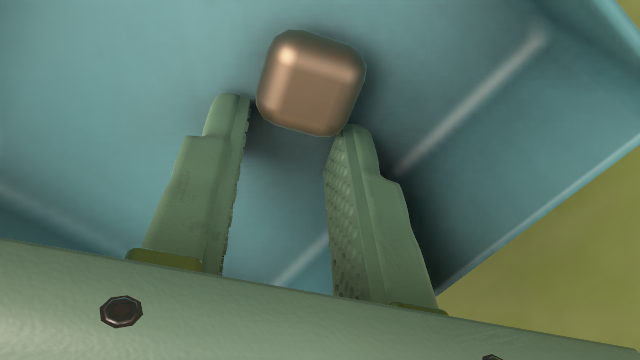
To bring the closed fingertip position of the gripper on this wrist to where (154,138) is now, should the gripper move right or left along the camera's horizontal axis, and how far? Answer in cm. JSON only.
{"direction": "left", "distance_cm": 4.3}

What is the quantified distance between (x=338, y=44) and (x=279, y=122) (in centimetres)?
2.6

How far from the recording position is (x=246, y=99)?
14.2cm

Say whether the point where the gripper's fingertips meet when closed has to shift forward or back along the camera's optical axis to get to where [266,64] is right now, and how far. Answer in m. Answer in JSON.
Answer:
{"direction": "back", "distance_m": 0.026}

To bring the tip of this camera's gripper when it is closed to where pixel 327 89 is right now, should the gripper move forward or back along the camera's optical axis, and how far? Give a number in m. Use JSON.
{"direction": "back", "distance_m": 0.026}

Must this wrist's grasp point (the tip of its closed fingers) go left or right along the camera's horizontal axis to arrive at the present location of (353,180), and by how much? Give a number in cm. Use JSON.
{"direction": "right", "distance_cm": 1.8}

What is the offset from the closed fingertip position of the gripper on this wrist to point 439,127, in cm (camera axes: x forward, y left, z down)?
(0.1, -4.8, -0.3)

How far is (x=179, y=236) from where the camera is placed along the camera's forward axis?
0.087m

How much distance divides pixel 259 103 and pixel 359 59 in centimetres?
3.0

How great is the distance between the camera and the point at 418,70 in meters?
0.142

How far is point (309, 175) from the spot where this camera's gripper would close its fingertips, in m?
0.017

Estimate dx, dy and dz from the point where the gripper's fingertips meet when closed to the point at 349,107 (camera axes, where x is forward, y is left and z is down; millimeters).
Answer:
(-20, -18, -6)

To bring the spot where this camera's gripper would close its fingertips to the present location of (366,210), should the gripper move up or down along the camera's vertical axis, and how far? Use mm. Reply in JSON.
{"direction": "down", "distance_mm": 21}

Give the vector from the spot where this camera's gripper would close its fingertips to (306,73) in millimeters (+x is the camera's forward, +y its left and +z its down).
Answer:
(-29, -6, -14)

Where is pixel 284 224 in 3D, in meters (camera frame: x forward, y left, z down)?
(0.173, 0.013, 0.016)

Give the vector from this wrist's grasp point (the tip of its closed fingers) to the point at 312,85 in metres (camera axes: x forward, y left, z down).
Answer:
(-0.027, -0.008, -0.011)

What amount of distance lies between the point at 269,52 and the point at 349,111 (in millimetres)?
27

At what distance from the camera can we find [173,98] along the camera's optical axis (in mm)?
144

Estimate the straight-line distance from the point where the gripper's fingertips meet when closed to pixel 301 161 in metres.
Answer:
0.011

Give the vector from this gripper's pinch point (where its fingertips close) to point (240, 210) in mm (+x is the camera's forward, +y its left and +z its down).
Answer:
(17, 18, 25)
